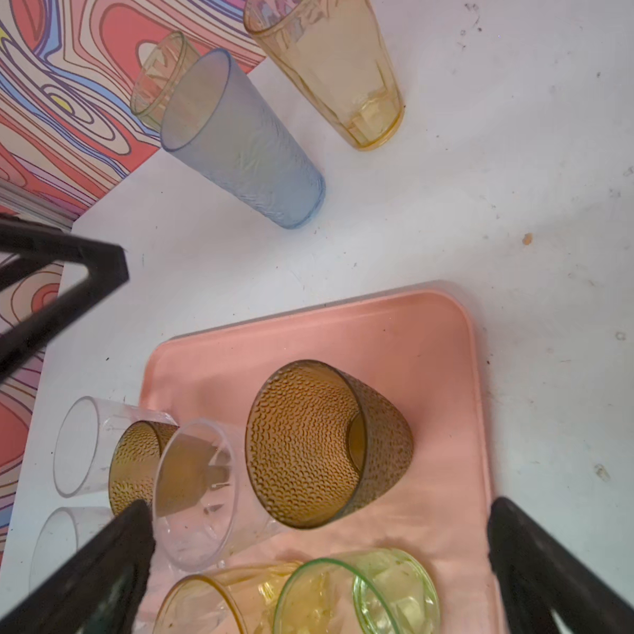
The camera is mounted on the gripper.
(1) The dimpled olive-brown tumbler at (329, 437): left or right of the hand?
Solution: Right.
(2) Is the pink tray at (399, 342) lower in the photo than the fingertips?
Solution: No.
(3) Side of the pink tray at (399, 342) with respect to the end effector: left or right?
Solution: Right.
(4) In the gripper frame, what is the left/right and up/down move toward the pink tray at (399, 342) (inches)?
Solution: 2.7in to the right; 2.0in down.
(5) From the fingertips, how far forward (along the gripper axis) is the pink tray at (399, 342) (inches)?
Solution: 6.7in.
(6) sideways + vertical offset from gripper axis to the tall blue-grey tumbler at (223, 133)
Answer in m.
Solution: 0.062m to the left; 0.082m up.
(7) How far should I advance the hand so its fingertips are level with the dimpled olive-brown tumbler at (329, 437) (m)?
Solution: 0.129m.
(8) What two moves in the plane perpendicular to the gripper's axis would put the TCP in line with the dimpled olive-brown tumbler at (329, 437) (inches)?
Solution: 0.5in to the right; 3.9in down.
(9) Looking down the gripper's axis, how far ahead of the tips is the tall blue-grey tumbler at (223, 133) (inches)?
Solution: 8.8in.
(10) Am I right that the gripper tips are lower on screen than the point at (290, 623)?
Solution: No.
